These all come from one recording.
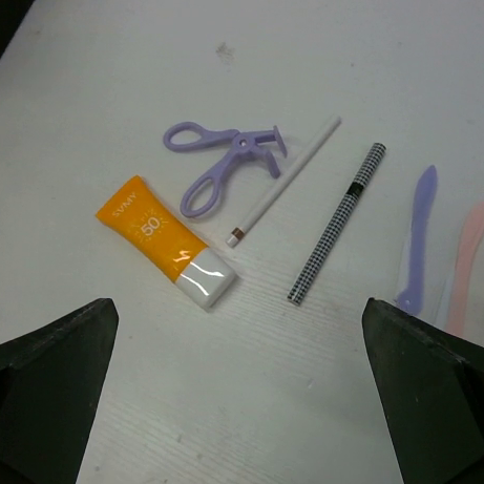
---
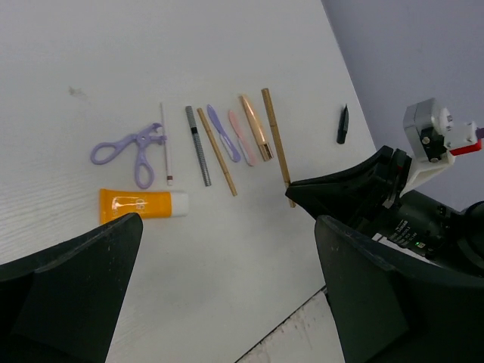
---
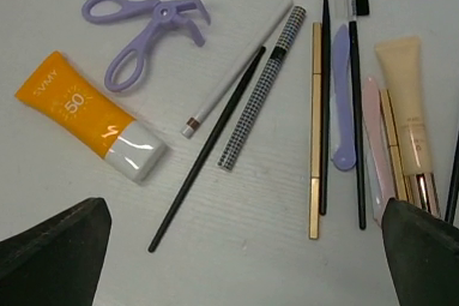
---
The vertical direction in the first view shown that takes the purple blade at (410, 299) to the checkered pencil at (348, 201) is up.
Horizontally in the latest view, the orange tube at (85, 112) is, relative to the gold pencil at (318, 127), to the left.
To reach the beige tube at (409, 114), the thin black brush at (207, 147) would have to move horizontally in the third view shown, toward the right.
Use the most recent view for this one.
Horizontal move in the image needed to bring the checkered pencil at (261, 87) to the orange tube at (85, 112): left.
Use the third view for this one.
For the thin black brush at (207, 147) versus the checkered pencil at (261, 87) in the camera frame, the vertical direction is down.
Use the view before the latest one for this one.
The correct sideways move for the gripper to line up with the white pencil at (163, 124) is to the left.
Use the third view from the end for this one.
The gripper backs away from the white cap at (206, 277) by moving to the right.
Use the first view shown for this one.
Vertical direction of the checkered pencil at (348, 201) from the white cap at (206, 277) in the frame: up
